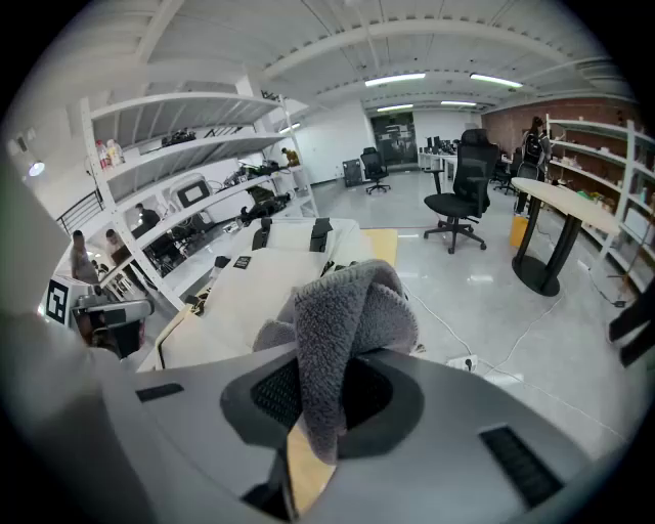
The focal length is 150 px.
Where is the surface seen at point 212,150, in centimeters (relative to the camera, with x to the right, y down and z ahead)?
(-99.7, -99.8, 98.0)

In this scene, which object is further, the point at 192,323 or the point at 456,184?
the point at 456,184

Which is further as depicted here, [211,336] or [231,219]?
[231,219]

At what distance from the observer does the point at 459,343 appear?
703mm

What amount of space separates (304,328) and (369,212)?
2.862m

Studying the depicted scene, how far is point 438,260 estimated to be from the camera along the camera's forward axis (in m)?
1.292

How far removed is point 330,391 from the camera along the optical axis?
0.218 feet

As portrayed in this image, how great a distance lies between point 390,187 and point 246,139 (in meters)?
3.572

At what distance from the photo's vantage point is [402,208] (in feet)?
8.036

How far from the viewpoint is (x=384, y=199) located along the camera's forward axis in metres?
3.041

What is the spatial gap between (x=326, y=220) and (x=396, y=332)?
0.240m

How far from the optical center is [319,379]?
0.212 feet

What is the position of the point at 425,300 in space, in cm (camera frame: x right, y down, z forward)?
(73.1, 26.2, 101.9)

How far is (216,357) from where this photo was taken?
0.167 metres

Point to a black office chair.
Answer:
(466,194)

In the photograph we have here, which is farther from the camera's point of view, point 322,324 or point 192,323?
point 192,323

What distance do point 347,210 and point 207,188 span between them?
2.497 metres

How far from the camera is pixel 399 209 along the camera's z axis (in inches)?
95.76
